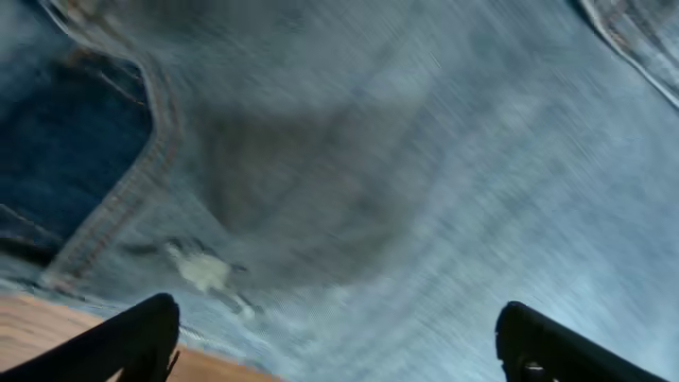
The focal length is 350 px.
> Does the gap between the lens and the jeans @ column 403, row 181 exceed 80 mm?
Yes.
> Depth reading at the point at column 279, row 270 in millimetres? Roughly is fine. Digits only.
159
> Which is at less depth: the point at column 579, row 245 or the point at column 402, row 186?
point at column 402, row 186
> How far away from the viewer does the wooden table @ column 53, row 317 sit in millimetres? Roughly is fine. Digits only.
145
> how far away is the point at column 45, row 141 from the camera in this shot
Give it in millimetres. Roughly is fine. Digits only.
115
